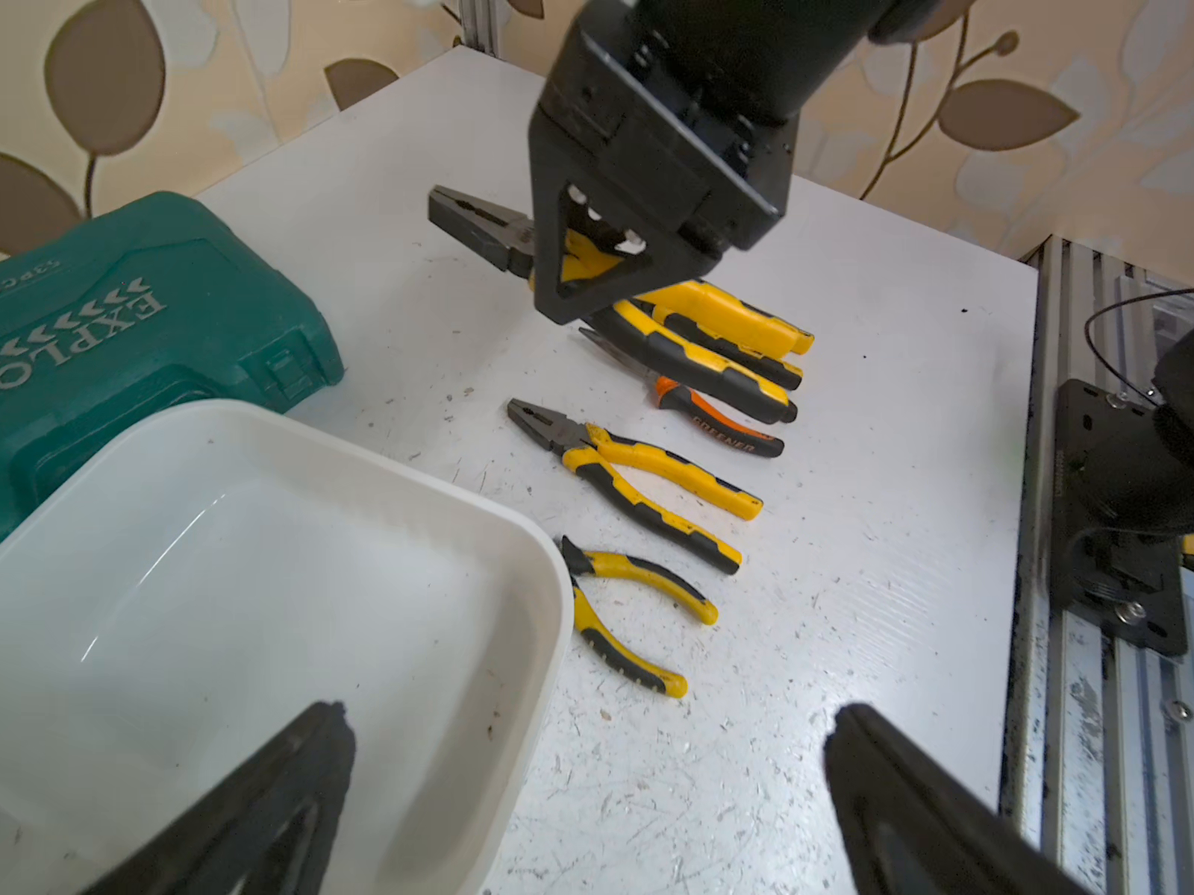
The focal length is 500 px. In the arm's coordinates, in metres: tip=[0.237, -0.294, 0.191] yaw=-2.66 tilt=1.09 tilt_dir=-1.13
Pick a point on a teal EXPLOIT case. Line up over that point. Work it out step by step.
Teal EXPLOIT case: at (139, 318)
Where the gripper would land: (566, 785)
Offset right in the image ≈ -0.264 m
Offset up in the image ≈ 0.218 m
Image right, in the arm's axes = (cos(yaw), sin(yaw)) = (cos(-2.66), sin(-2.66)) = (-0.886, -0.463)
Image up, in the arm's axes = (-sin(yaw), cos(yaw)) = (0.463, -0.886)
Move = offset right · image right + offset up · image up = -0.264 · (-0.886, -0.463) + 0.218 · (0.463, -0.886) = (0.335, -0.071) m
Goal = tip + move = (0.237, -0.294) + (0.335, -0.071) = (0.572, -0.365) m
Distance to move = √(0.335² + (-0.071)²) = 0.342 m
Lined up before moving (within 0.02 m)? 0.342 ≥ 0.02, so no
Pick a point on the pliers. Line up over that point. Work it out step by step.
Pliers: at (581, 442)
Where the gripper would land: (566, 785)
Offset right in the image ≈ 0.004 m
Offset up in the image ≈ 0.175 m
Image right, in the arm's axes = (cos(yaw), sin(yaw)) = (cos(-2.66), sin(-2.66)) = (-0.886, -0.463)
Image up, in the arm's axes = (-sin(yaw), cos(yaw)) = (0.463, -0.886)
Move = offset right · image right + offset up · image up = 0.004 · (-0.886, -0.463) + 0.175 · (0.463, -0.886) = (0.077, -0.157) m
Goal = tip + move = (0.237, -0.294) + (0.077, -0.157) = (0.314, -0.451) m
Distance to move = √(0.077² + (-0.157)²) = 0.175 m
Lined up before moving (within 0.02 m)? 0.175 ≥ 0.02, so no
